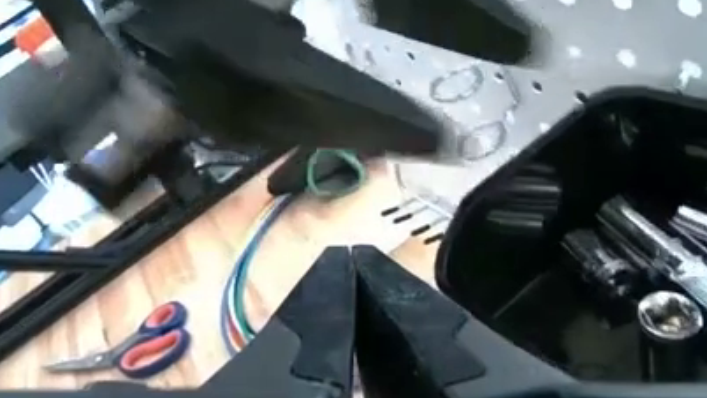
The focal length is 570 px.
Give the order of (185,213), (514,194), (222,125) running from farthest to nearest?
(185,213) > (514,194) > (222,125)

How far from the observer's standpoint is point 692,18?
7.83 inches

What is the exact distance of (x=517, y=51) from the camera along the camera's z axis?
0.170m

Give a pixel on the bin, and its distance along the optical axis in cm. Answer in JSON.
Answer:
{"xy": [656, 268], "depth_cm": 21.3}

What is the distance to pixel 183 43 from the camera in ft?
0.488

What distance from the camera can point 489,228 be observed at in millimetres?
228

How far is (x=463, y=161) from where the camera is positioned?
38.9 cm

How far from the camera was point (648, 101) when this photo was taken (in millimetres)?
224

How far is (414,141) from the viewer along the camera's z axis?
0.156m

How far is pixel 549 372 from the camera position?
65 mm

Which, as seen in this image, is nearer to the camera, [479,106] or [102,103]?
[102,103]

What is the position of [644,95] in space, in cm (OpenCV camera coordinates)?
(11.0, -3.9, 22.5)

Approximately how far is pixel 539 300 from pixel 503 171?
0.191 feet

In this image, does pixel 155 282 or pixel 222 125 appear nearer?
pixel 222 125

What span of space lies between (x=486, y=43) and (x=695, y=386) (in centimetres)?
15.2

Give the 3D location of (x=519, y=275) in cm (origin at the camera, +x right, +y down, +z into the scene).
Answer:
(6.7, 3.1, 24.2)

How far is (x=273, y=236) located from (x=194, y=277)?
10.2 centimetres

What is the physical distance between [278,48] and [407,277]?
0.089m
